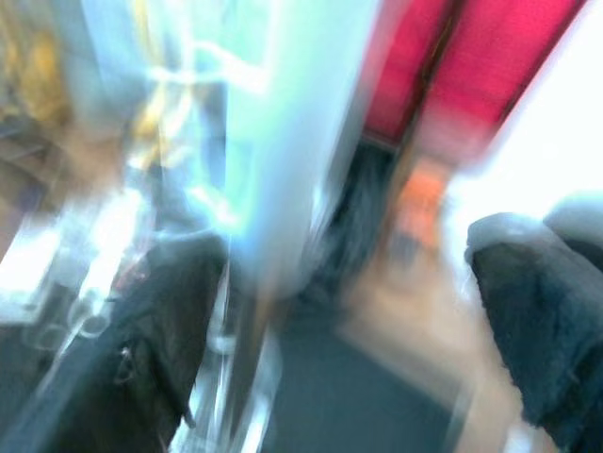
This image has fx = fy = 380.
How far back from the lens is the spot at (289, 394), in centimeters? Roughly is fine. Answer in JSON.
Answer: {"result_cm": 81}
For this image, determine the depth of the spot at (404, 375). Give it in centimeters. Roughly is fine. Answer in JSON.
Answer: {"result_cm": 85}
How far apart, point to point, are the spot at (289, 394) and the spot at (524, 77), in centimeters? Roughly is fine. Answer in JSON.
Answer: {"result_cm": 96}
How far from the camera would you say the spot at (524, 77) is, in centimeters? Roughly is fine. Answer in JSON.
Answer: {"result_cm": 98}
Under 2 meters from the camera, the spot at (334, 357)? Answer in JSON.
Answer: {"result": true}
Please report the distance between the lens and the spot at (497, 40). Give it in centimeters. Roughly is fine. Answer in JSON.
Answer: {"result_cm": 93}
